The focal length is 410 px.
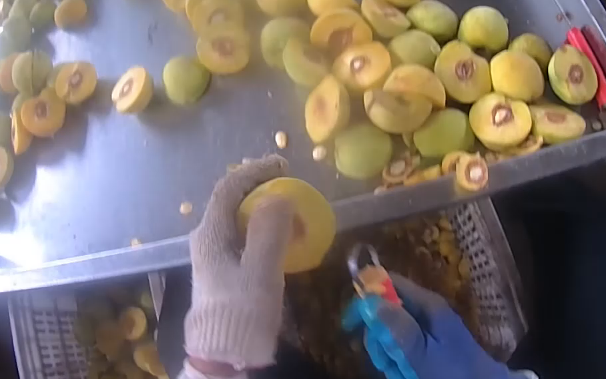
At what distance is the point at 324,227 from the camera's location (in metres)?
0.298

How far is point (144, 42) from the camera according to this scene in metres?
0.542

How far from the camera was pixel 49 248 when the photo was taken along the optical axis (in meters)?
0.472

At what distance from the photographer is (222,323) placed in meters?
0.275

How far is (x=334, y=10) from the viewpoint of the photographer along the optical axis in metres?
0.413

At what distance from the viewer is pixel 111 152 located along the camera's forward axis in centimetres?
48.4

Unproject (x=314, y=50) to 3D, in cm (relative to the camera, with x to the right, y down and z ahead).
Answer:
(1.3, -15.2, 43.3)

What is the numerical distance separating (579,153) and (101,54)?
2.122 feet

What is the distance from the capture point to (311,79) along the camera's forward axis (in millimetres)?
419

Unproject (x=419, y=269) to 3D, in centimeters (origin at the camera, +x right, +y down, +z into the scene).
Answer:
(19.9, 13.7, 67.3)

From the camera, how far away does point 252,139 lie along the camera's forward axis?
0.454 meters

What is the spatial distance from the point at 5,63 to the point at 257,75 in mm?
445

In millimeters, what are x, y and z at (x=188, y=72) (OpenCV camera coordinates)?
(-136, -140, 465)

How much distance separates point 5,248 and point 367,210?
0.523 m

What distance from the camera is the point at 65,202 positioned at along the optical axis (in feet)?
1.577

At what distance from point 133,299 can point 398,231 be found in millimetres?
538
